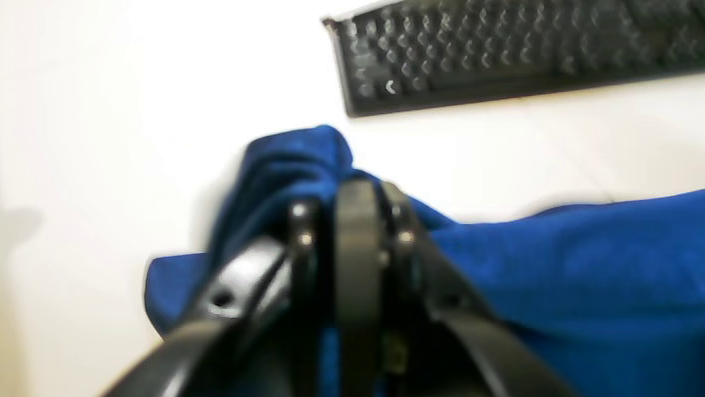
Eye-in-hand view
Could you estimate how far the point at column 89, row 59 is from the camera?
Approximately 21.6 in.
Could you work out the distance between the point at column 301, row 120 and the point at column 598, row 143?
Approximately 9.9 in.
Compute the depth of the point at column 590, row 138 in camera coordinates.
Approximately 18.3 in.
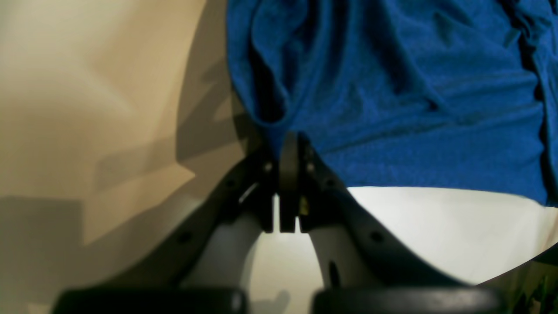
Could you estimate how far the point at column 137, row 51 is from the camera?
Approximately 4.4 in.
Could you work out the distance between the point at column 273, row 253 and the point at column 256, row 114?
Approximately 3.2 in.
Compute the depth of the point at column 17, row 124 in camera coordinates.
Approximately 3.7 in.
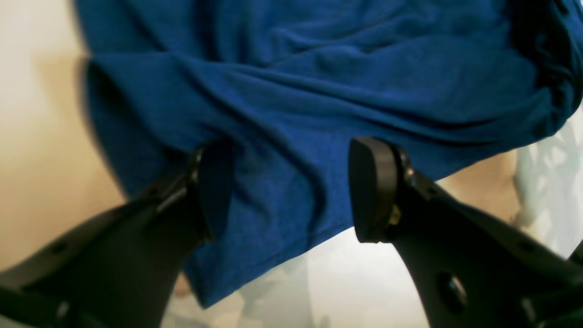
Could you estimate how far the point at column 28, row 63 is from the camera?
Approximately 4.6 in.
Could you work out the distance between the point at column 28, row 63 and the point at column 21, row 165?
Approximately 2.0 in.
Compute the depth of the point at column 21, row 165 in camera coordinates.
Approximately 4.5 in.
